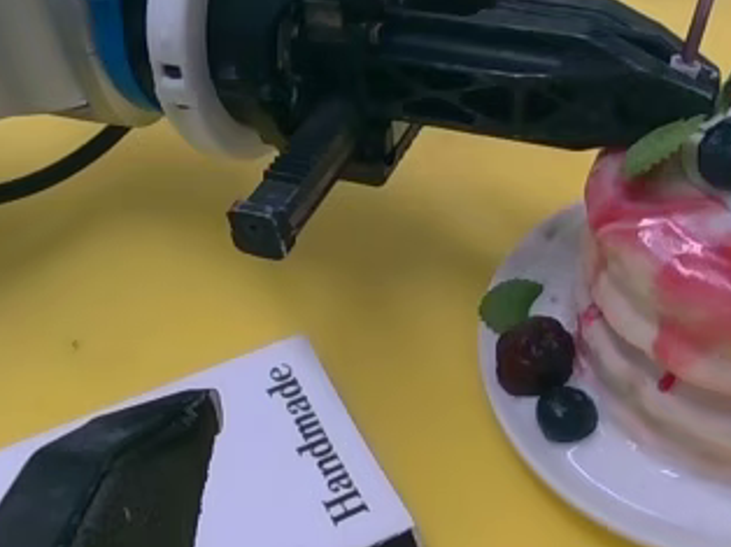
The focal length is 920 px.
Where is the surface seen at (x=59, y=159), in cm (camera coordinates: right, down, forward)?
(-9.8, -3.6, 30.7)

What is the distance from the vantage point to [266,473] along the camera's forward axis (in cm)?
20.8

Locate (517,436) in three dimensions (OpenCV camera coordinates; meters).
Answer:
(0.036, 0.038, 0.208)

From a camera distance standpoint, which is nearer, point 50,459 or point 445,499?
point 50,459

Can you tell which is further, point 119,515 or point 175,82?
point 175,82

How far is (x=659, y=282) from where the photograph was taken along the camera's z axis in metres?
0.17

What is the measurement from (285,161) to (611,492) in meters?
0.10

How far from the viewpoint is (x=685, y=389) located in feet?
0.60

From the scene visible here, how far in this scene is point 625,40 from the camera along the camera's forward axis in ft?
0.60

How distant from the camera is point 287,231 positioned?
0.19 m

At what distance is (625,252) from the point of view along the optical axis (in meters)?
0.18

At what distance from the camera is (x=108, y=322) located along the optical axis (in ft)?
0.85

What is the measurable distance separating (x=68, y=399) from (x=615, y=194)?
0.15m

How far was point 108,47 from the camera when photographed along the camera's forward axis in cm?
22.6

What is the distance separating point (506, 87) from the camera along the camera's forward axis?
187 mm

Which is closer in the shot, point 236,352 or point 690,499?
point 690,499

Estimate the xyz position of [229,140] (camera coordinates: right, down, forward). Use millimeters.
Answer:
(-32, -31, 226)

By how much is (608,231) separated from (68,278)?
0.535 ft

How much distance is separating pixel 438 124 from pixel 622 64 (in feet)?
0.14

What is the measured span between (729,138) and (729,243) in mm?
20

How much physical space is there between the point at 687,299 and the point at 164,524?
11.5cm

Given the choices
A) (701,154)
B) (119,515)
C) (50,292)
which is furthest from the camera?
(50,292)

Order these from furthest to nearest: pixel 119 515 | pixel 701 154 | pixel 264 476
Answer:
pixel 264 476, pixel 701 154, pixel 119 515
